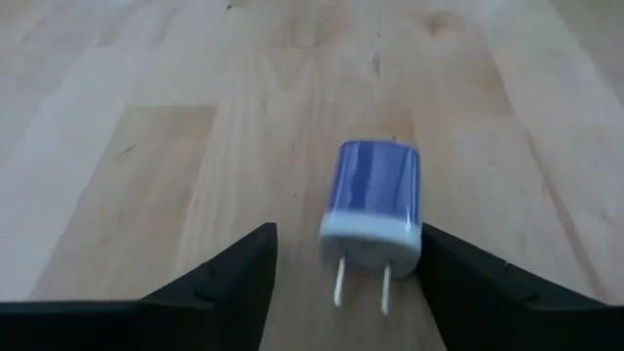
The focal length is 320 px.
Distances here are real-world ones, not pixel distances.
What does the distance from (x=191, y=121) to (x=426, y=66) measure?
0.352 feet

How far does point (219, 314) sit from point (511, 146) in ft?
0.38

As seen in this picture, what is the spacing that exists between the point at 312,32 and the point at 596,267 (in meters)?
0.15

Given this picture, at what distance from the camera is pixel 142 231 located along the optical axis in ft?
0.35

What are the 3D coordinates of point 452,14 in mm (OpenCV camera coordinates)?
(74, -88, 167)

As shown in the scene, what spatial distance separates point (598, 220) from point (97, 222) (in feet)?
0.55

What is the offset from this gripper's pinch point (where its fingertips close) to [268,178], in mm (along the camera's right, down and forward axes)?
(-27, -19, 7)

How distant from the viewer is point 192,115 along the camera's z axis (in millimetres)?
134

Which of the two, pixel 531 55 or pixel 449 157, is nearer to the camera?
pixel 449 157

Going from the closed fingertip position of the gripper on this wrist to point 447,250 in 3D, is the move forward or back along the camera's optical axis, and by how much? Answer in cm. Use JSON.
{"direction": "back", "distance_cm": 2.6}

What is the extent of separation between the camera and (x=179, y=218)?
0.359ft

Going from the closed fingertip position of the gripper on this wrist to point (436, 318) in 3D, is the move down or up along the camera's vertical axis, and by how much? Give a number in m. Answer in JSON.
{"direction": "down", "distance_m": 0.021}

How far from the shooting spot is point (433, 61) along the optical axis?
146 mm

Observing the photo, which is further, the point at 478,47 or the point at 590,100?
the point at 478,47

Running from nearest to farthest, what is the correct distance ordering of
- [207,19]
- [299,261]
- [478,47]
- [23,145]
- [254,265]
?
1. [254,265]
2. [299,261]
3. [23,145]
4. [478,47]
5. [207,19]

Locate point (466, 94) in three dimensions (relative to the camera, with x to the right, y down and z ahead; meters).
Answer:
(0.065, -0.036, 0.134)

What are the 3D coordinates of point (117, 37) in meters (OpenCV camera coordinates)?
(-0.104, -0.075, 0.165)

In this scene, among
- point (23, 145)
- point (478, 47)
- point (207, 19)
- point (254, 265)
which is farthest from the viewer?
point (207, 19)

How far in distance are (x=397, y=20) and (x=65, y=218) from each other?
172mm

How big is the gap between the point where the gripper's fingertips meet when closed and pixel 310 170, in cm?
2.6

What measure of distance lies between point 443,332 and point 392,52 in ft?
0.40

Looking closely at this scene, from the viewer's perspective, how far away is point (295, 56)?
15.2 centimetres

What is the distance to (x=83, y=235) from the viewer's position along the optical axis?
0.11 meters

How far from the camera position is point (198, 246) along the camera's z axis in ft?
0.34

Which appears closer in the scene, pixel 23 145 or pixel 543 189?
pixel 543 189

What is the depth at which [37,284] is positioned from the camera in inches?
3.89

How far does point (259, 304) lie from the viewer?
8.5cm
